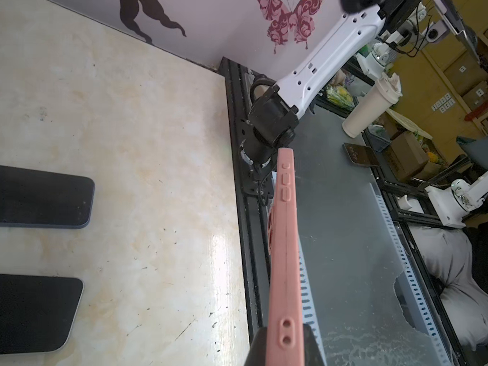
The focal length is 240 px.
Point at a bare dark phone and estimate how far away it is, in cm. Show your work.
Location: (51, 195)
Edges: (11, 226), (14, 167)
Size in pixels = √((14 − 11)² + (226 − 167)²) = 59 px
Actual size ≈ 7.1 cm
Distance = focal length × actual size ÷ size in pixels = 240 × 7.1 ÷ 59 = 28.9 cm
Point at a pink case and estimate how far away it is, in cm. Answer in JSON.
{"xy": [284, 360], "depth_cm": 6.4}
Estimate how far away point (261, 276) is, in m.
0.413
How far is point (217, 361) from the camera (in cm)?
32.0
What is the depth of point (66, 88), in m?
0.387
